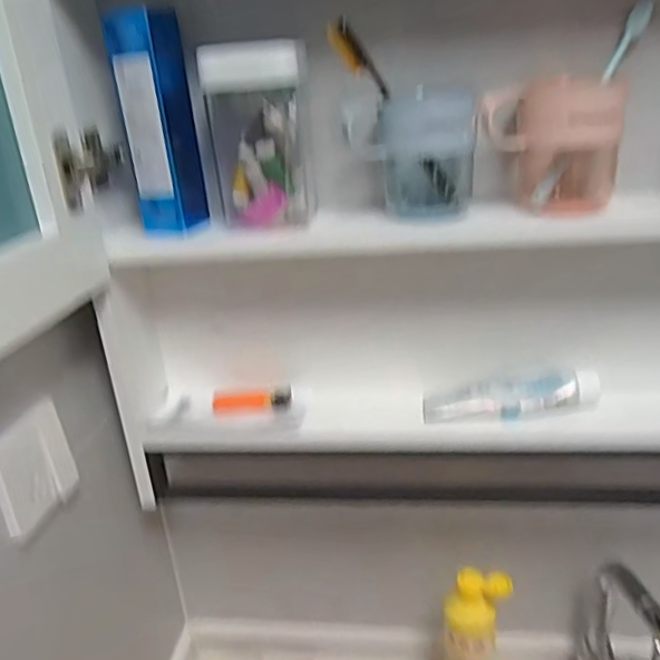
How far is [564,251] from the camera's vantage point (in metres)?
0.605

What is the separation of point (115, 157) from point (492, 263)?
370 mm

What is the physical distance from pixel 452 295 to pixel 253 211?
22.3 centimetres

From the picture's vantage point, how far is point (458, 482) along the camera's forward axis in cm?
65.3

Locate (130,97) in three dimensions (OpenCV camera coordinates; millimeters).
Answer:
(-167, -195, 532)

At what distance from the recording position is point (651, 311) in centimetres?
61.0

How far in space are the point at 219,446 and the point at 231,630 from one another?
375 millimetres

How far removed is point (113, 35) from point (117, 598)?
1.751 feet

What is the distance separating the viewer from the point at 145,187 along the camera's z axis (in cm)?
56.2

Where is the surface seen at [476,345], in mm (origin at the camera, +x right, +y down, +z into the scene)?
(151, 16, 652)

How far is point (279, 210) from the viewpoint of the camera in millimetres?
558

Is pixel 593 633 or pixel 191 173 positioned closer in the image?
pixel 191 173

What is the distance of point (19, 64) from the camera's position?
1.465 feet

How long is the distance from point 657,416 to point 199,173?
50.6 centimetres

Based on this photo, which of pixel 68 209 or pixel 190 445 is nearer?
pixel 68 209

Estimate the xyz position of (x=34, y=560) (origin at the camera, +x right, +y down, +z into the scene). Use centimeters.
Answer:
(-24.4, 19.0, 52.1)

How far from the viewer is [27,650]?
0.493m

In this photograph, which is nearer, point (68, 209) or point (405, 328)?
point (68, 209)

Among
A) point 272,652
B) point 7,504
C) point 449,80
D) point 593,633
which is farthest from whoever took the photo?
point 272,652

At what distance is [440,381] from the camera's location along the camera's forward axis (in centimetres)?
66.7

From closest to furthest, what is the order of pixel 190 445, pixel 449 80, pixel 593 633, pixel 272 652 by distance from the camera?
pixel 449 80, pixel 190 445, pixel 593 633, pixel 272 652

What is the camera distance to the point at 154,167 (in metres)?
0.549

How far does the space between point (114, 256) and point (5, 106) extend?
150 mm
